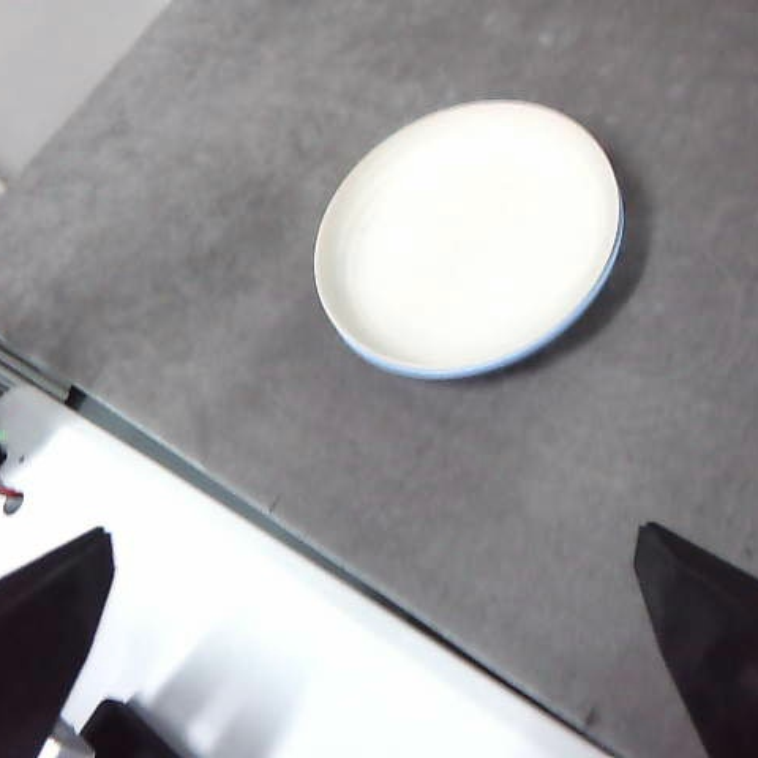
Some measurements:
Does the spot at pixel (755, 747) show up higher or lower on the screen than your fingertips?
lower
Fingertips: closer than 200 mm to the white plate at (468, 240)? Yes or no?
no
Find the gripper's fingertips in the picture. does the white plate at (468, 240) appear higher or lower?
higher
